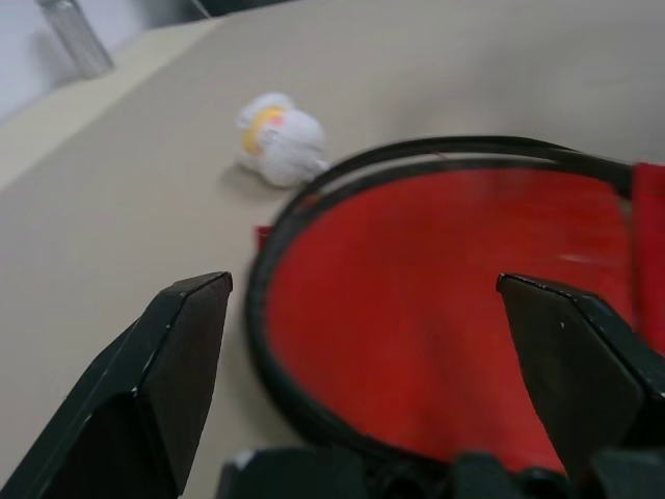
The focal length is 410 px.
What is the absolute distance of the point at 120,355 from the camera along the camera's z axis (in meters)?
0.063

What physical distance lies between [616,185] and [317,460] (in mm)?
189

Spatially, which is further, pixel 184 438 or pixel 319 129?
pixel 319 129

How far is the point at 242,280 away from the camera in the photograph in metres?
0.215

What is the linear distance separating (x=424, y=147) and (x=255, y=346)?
14.1 cm

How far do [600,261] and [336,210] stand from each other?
12.2 centimetres

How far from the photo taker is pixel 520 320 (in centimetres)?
9.3

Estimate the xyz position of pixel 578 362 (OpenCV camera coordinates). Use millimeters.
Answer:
(43, 19, 71)

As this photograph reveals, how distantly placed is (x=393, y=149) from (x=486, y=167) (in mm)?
51

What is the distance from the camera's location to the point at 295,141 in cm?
26.4

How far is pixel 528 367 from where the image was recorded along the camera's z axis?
0.088m

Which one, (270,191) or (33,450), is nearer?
(33,450)

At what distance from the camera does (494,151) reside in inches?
8.51

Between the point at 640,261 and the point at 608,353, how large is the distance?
11.2cm

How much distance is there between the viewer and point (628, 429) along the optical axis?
6.0cm

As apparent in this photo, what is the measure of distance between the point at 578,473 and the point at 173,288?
7.9cm

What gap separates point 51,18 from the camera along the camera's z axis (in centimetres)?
61.6

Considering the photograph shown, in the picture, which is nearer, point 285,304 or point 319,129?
point 285,304

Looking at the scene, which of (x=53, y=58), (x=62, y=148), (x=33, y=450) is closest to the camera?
(x=33, y=450)

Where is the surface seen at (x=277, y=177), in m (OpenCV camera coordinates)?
(-0.033, -0.049, 0.267)

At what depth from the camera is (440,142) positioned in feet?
0.741

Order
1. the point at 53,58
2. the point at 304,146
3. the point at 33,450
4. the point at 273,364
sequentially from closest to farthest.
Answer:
the point at 33,450
the point at 273,364
the point at 304,146
the point at 53,58

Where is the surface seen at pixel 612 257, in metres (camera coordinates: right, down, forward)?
(0.111, 0.002, 0.160)
